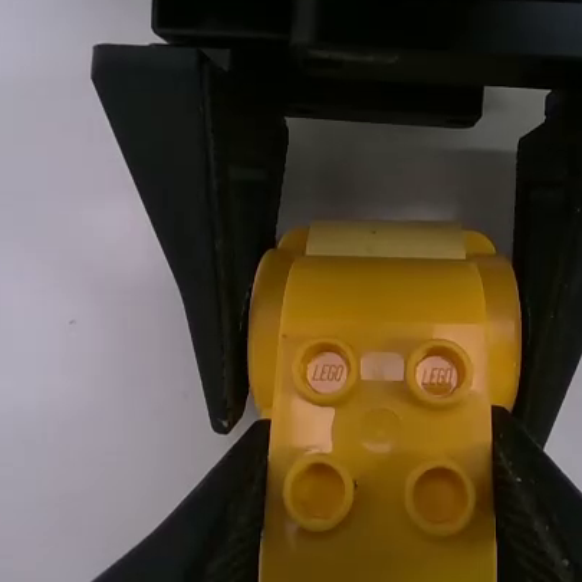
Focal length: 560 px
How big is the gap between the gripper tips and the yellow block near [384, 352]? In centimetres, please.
2
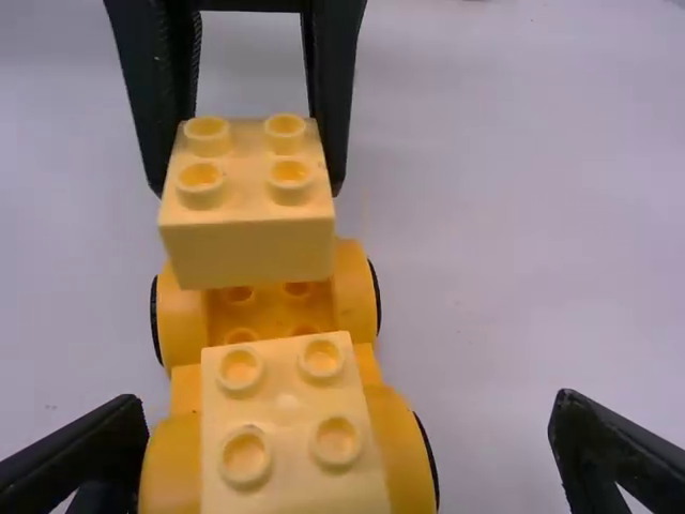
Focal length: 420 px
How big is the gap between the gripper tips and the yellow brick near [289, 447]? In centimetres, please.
2
